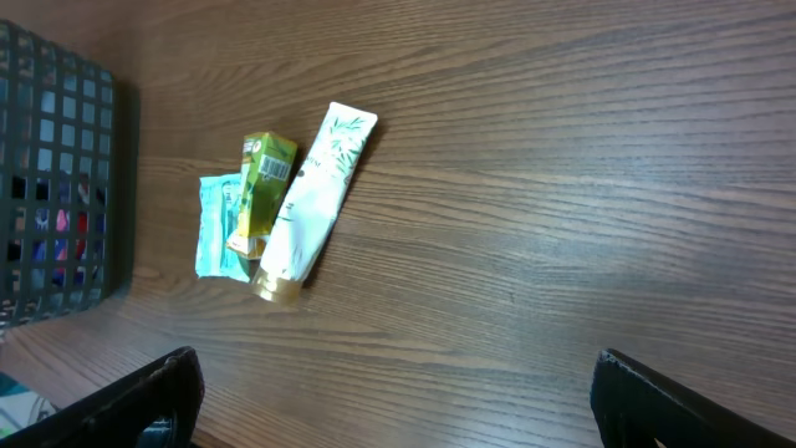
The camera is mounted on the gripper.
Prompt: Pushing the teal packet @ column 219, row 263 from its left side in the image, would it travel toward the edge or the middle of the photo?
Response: the middle

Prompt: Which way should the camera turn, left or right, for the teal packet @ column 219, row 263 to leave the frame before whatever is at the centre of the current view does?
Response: right

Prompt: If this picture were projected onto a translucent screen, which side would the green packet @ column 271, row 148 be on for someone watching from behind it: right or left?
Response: right

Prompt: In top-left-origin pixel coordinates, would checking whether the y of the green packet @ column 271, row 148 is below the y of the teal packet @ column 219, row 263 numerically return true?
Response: yes

